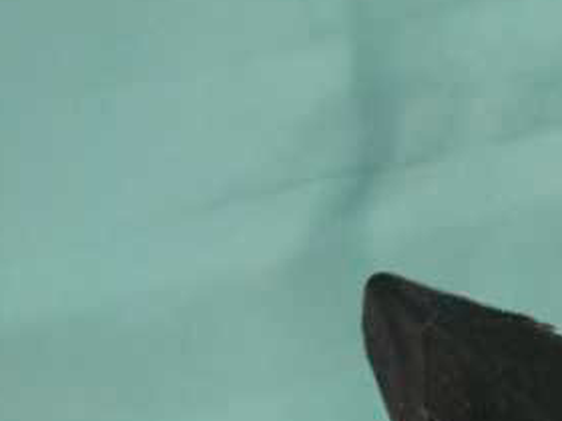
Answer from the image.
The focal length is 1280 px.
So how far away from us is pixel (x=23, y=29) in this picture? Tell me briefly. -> From the viewpoint of this photo, pixel (x=23, y=29) is 0.39 m away.
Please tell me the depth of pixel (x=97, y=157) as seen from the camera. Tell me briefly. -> Along the camera's viewing axis, pixel (x=97, y=157) is 0.41 m out.
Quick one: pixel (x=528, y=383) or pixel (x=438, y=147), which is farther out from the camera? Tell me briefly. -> Looking at pixel (x=438, y=147) and pixel (x=528, y=383), the one further back is pixel (x=438, y=147).
